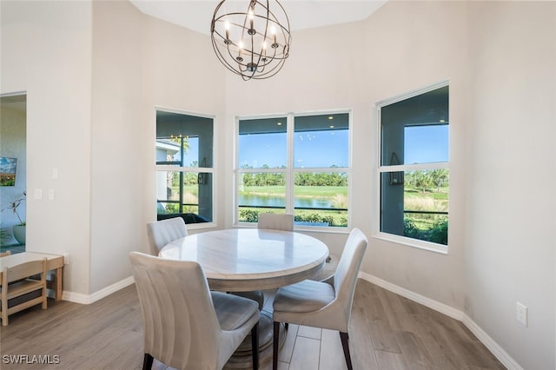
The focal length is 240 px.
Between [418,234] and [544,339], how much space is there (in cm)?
135

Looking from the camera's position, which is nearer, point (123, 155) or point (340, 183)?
point (123, 155)

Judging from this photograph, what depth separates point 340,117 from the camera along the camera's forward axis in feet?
11.3

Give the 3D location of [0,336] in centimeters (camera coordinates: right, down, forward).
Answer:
(-221, 121, 189)

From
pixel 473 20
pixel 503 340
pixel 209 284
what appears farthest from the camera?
pixel 473 20

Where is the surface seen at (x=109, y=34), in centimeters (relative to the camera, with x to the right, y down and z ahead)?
(-189, -168, 264)

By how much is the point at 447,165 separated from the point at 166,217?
11.7ft

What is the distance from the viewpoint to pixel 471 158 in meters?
2.16

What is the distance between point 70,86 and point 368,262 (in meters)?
4.04

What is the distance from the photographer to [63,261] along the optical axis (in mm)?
2510

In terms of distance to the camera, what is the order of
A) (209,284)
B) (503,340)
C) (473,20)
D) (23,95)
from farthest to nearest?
(23,95) → (473,20) → (503,340) → (209,284)

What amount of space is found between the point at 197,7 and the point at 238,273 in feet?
10.9

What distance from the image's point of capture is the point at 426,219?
8.69 ft

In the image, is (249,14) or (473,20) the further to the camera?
(473,20)

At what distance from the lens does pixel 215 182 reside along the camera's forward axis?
370cm

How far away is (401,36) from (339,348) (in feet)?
10.7

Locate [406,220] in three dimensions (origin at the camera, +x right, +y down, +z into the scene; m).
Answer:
(1.54, 0.42, 2.85)

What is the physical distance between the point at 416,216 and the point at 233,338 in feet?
7.95

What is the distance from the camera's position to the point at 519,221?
1.61m

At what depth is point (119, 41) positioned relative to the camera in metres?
2.78

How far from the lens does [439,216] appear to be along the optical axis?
254 cm

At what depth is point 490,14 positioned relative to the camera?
1.93m

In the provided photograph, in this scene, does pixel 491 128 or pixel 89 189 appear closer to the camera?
pixel 491 128
